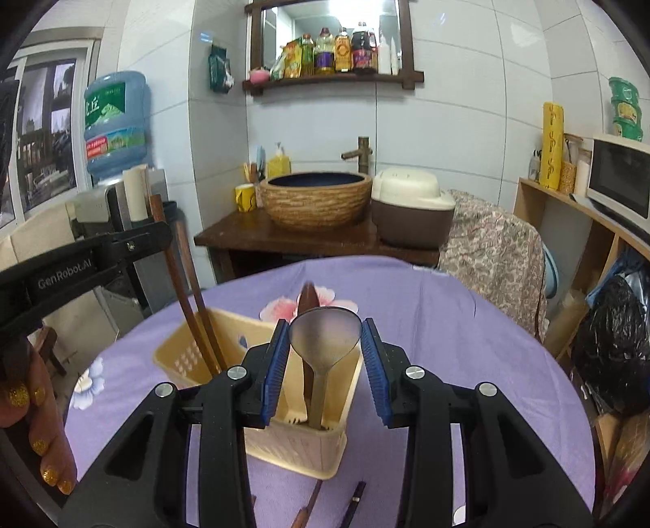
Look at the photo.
ok so the spot at (311, 105) and the spot at (520, 384), which one is further away from the camera in this shot
Format: JSON Answer: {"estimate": "spot at (311, 105)"}
Guess how far the spot at (171, 116) is from the lens. In inches, please. Format: JSON Answer: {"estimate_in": 25.8}
Find how much deeper the spot at (257, 138) is than the spot at (377, 374) in this image. In inches, please. Format: JSON Answer: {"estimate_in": 37.7}
